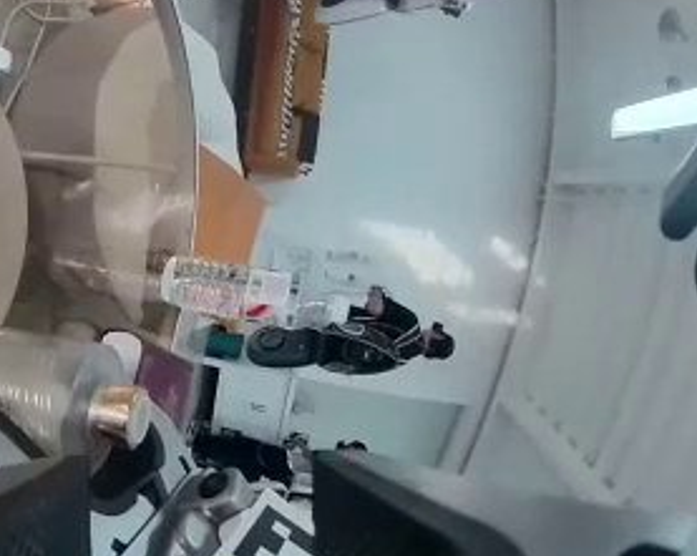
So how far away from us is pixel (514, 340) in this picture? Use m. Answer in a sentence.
The scene depth at pixel (514, 340) is 3.73 m.
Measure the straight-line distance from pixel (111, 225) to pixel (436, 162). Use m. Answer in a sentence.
The straight-line distance between pixel (111, 225) and pixel (436, 162) is 3.25 m.
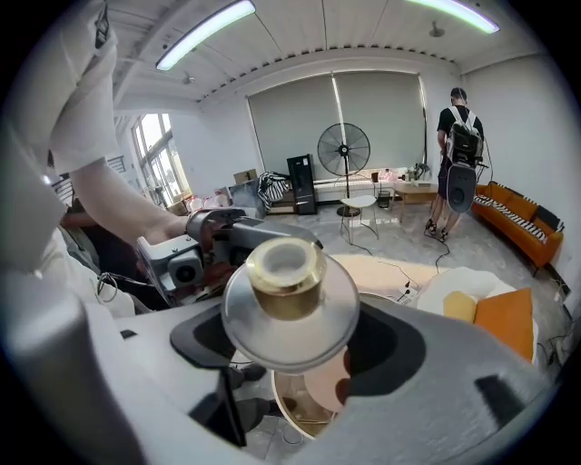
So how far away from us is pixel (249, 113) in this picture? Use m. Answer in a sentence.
The scene depth at pixel (249, 113) is 2.39 m.
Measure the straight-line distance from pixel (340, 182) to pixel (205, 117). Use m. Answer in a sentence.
The straight-line distance between pixel (340, 182) and pixel (205, 117) is 3.63 m.
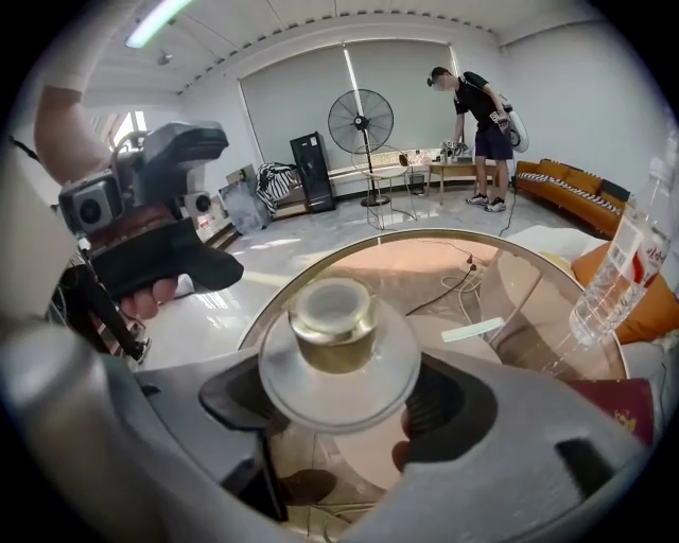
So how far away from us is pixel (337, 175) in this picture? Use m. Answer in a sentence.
The scene depth at pixel (337, 175) is 2.58 m.
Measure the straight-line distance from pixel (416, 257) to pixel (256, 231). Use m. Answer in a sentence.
The straight-line distance between pixel (416, 257) and pixel (256, 231) is 2.44 m.
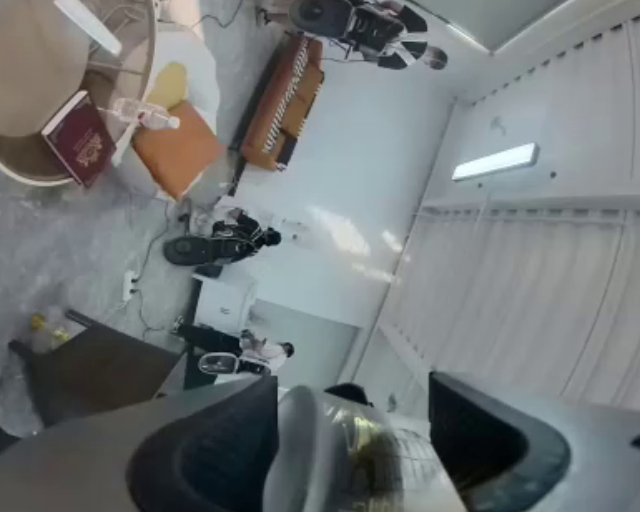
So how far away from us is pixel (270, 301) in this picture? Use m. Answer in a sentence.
The scene depth at pixel (270, 301) is 3.80 m.
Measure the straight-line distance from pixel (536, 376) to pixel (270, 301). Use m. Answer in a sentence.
The straight-line distance between pixel (536, 376) and pixel (270, 301) is 3.39 m.
